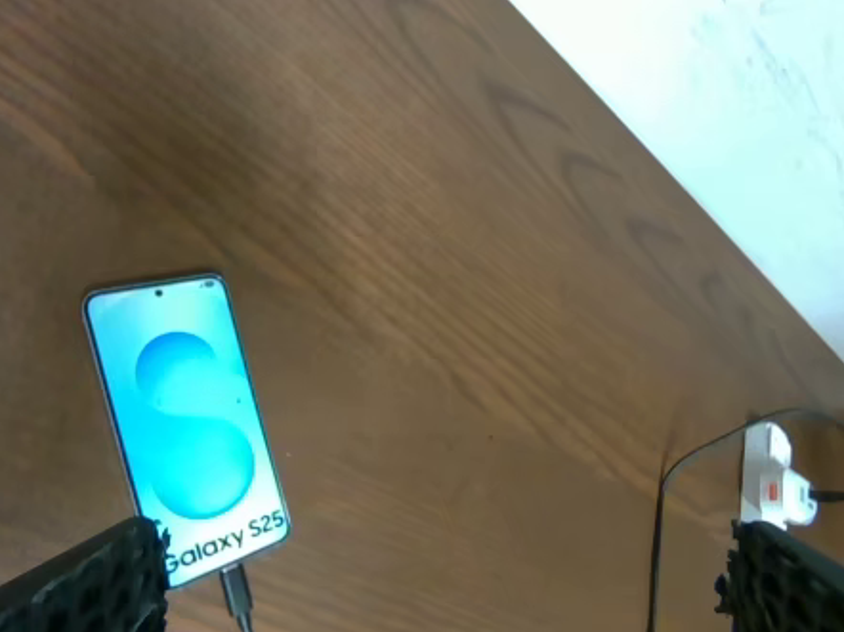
If the gripper moves 17 in in the direction it points, is it still short of the phone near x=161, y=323, or not? -> no
What lateral offset separates the phone from the gripper's fingertips? Tell me briefly. -> Approximately 5.5 in left.
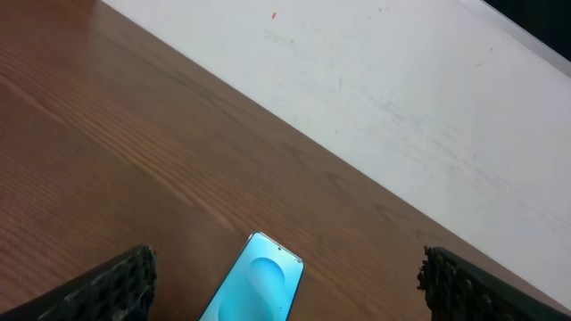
If the gripper moves 2 in in the direction it points, is it still short of the phone, or not? -> yes
What lateral offset separates the phone from the gripper's fingertips? Tell me briefly. -> Approximately 1.2 in left.
